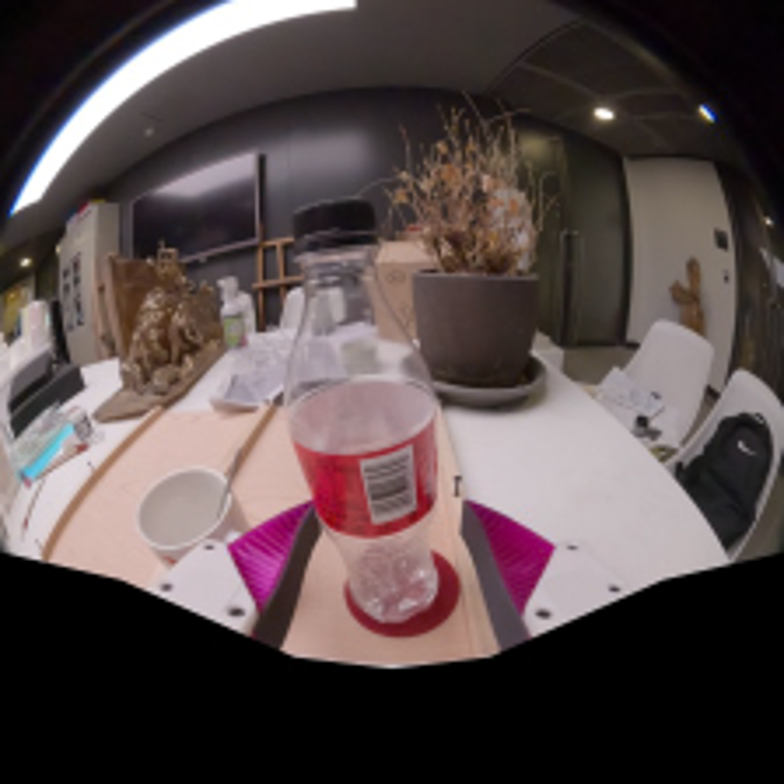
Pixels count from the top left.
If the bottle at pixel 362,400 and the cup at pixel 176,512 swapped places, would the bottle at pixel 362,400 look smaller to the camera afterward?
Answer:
yes
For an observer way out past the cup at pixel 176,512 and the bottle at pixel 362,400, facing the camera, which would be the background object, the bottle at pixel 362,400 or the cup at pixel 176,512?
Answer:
the bottle
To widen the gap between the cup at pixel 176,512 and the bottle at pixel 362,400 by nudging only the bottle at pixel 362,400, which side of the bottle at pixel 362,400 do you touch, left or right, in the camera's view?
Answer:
left
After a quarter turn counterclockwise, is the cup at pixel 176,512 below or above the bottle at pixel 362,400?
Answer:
below
